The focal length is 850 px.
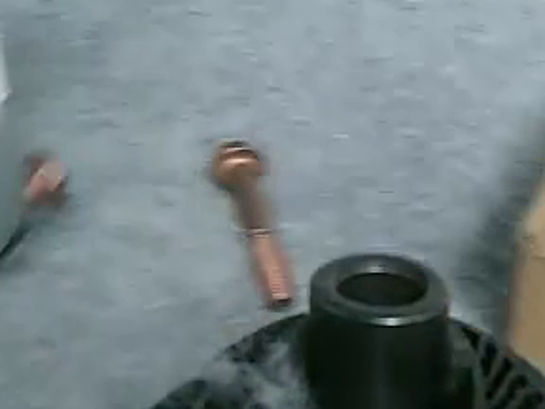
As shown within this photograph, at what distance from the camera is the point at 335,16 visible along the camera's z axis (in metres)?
0.427

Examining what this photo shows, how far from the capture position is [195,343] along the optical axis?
0.270 meters

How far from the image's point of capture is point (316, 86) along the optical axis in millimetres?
377

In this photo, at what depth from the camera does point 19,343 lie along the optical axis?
277mm

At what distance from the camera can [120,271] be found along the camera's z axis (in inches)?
11.72

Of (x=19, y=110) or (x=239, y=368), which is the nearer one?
(x=239, y=368)

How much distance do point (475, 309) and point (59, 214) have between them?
15.2 cm

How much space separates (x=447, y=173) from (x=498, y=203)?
2.6 centimetres

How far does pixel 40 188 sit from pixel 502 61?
0.213 m

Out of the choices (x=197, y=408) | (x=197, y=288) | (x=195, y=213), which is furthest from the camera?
(x=195, y=213)

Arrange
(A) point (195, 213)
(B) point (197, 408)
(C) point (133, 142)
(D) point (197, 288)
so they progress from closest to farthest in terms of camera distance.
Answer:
(B) point (197, 408) → (D) point (197, 288) → (A) point (195, 213) → (C) point (133, 142)

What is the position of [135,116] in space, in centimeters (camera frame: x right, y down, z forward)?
(-5.6, -3.7, 36.8)

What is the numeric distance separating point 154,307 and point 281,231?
0.051 m

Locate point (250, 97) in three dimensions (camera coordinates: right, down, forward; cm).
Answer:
(-0.9, -4.6, 37.4)

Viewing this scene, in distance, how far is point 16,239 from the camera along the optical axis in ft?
1.020

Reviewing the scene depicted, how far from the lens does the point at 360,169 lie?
0.330 m

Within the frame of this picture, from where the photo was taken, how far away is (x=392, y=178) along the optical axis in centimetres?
32.3

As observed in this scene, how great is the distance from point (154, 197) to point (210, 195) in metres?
0.020

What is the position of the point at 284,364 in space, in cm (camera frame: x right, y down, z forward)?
(0.2, 2.1, 11.5)

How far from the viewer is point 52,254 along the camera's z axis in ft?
1.008

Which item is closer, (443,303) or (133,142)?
(443,303)

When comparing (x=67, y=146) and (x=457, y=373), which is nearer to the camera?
(x=457, y=373)

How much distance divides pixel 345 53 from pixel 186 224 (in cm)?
13.1
